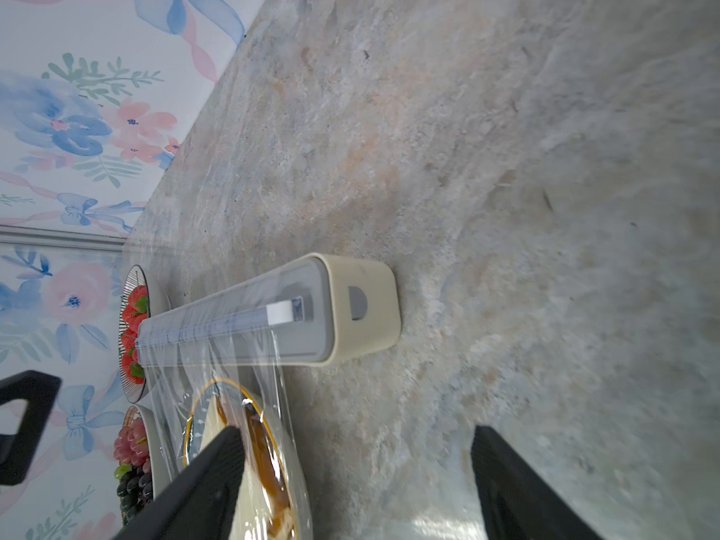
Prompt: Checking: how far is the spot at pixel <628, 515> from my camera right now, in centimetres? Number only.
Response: 11.7

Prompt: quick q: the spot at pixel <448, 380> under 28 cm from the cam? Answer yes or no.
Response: yes

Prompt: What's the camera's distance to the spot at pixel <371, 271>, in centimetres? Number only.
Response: 17.7

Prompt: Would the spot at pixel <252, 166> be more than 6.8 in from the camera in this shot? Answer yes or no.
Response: yes

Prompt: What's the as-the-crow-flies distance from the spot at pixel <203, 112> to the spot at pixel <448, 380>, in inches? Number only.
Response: 18.2

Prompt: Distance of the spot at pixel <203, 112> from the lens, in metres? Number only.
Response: 0.431

